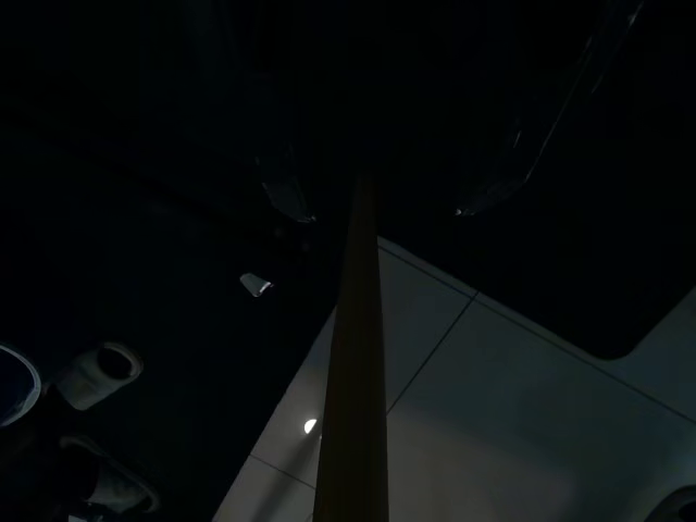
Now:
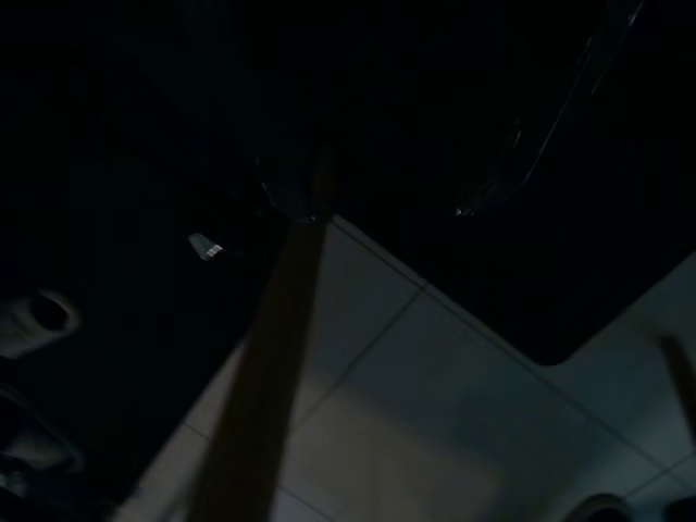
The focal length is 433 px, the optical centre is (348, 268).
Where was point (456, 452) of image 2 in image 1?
[524, 457]
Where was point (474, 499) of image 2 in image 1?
[549, 502]
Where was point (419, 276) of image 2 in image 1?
[468, 286]
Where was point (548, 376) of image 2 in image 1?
[613, 371]
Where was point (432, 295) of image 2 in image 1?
[483, 303]
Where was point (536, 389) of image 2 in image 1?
[601, 385]
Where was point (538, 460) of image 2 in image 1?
[612, 457]
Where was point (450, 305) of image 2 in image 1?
[503, 310]
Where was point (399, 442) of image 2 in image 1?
[465, 451]
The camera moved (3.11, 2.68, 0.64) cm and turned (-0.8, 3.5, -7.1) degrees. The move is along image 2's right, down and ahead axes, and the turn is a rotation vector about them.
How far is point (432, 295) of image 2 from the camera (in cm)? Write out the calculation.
Same point in image 1: (483, 303)
Lens distortion: small
With the camera's turn undone = (483, 303) rotated by (0.8, -3.5, 7.1) degrees = (450, 311)
Parallax in x = 450 - 432 = 18 px
Pixels from centre = 450 - 348 = 102 px
Depth = (focal length × move right - pixels from centre × move ahead) / parallax = (433 × 3.11 - 102 × 0.64) / 18 = (1346.63 - 65.28) / 18 = 1281.35 / 18 = 71.2 cm
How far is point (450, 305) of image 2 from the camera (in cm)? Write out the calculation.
Same point in image 1: (503, 310)
Lens distortion: small
With the camera's turn undone = (503, 310) rotated by (0.8, -3.5, 7.1) degrees = (468, 320)
Parallax in x = 468 - 450 = 18 px
Pixels from centre = 468 - 348 = 120 px
Depth = (focal length × move right - pixels from centre × move ahead) / parallax = (433 × 3.11 - 120 × 0.64) / 18 = (1346.63 - 76.8) / 18 = 1269.83 / 18 = 70.5 cm
